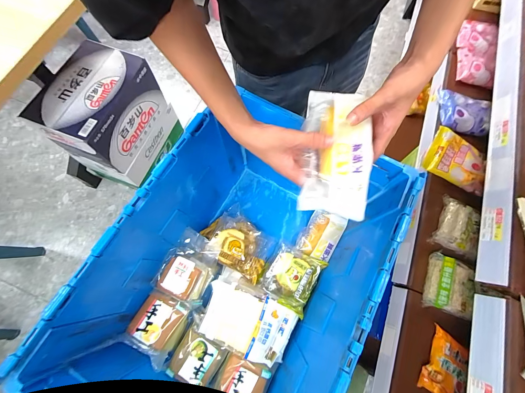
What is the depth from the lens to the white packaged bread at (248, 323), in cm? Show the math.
Opposite edges: (207, 306), (288, 341)
Actual size across the line of sight ~ 18.8 cm
Size in the image = sqrt((288 - 207)**2 + (341 - 306)**2) = 88 px
Focal length ~ 240 px
Depth = focal length * actual size / size in the image = 240 * 18.8 / 88 = 51.3 cm
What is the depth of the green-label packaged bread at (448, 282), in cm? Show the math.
Opposite edges: (432, 252), (470, 319)
Actual size across the line of sight ~ 19.7 cm
Size in the image = sqrt((470 - 432)**2 + (319 - 252)**2) = 77 px
Depth = focal length * actual size / size in the image = 240 * 19.7 / 77 = 61.4 cm
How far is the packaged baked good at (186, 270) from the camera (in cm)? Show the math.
Opposite edges: (206, 238), (172, 297)
Actual size across the line of sight ~ 15.5 cm
Size in the image = sqrt((206 - 172)**2 + (297 - 238)**2) = 68 px
Depth = focal length * actual size / size in the image = 240 * 15.5 / 68 = 54.7 cm
